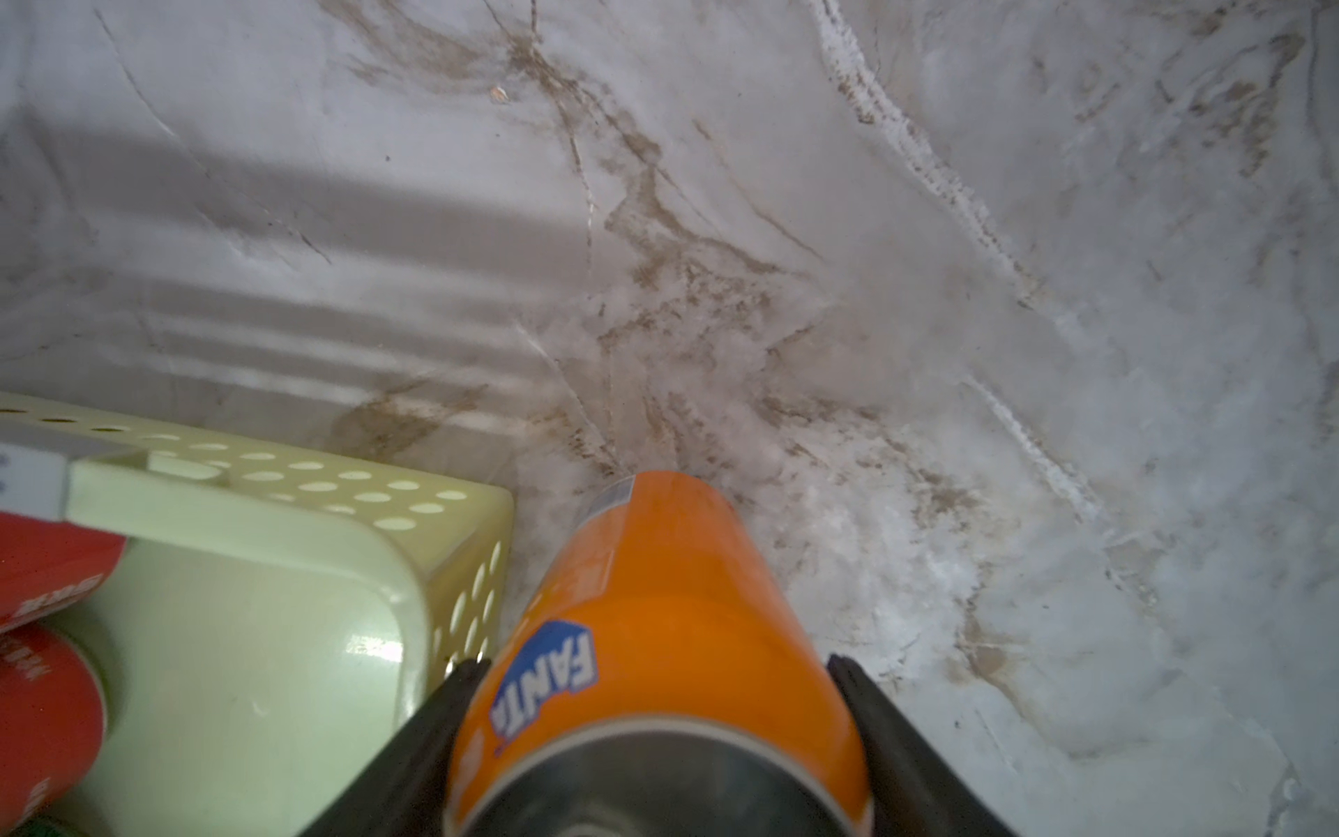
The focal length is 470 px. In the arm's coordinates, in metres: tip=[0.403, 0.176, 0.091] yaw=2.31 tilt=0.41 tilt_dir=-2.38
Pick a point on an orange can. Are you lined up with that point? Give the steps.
Orange can: at (657, 713)
Spot straight below the gripper: (664, 556)
Gap right in the image ≈ -0.001 m
Gap up in the image ≈ 0.020 m, after correcting for the viewing angle (in raw pixels, the point is below the landing spot)
Image right, in the arm's axes = (cos(yaw), sin(yaw)) = (cos(2.31), sin(2.31)) = (-0.674, 0.739)
Image up, in the arm's axes = (-sin(yaw), cos(yaw)) = (-0.739, -0.674)
Move = gap right × image right + gap up × image up = -0.001 × (-0.674, 0.739) + 0.020 × (-0.739, -0.674) = (-0.014, -0.014) m
Target = tip + move = (0.403, 0.176) + (-0.014, -0.014) = (0.389, 0.162) m
Length of the move = √((-0.014)² + (-0.014)²) = 0.01980 m
Lined up (within 0.02 m)? 0.01980 < 0.02, so yes
